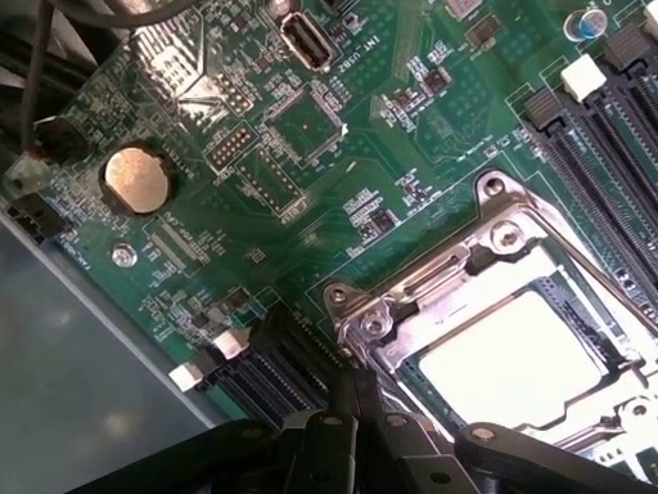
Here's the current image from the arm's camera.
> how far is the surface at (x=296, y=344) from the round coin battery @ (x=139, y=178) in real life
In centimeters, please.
Somewhere around 7.0 cm.
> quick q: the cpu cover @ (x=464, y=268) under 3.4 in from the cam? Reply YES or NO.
NO
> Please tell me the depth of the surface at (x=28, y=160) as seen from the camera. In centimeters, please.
About 15.3 cm.
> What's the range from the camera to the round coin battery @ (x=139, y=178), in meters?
Maybe 0.145 m.
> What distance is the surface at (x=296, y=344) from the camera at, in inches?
It's about 6.3 in away.
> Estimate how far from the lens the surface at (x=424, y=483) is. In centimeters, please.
It's about 8.4 cm away.
